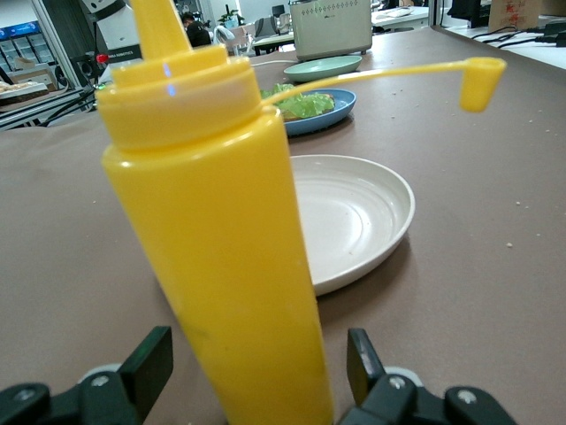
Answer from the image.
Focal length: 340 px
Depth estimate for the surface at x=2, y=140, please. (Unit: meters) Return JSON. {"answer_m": 0.847}
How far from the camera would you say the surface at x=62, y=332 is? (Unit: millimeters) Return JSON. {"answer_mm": 227}
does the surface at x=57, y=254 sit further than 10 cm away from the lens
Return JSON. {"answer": true}
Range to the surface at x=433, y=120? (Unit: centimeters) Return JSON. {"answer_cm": 46.2}
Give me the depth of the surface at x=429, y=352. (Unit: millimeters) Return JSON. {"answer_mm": 170}
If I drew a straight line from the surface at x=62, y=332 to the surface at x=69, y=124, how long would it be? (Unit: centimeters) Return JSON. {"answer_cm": 84.1}
